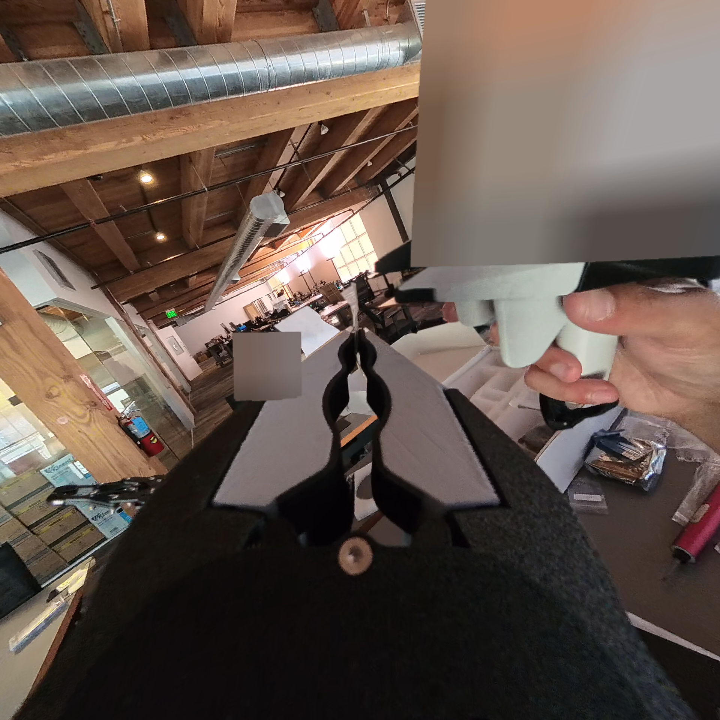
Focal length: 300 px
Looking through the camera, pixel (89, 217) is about three thousand three hundred seventy-eight millimetres away.
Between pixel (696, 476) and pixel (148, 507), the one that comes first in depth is pixel (148, 507).
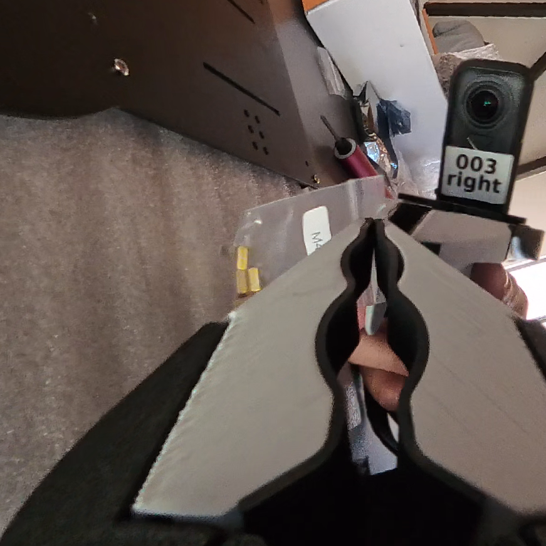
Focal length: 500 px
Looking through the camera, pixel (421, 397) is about seventy-six millimetres away.
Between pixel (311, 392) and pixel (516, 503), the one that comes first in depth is pixel (516, 503).
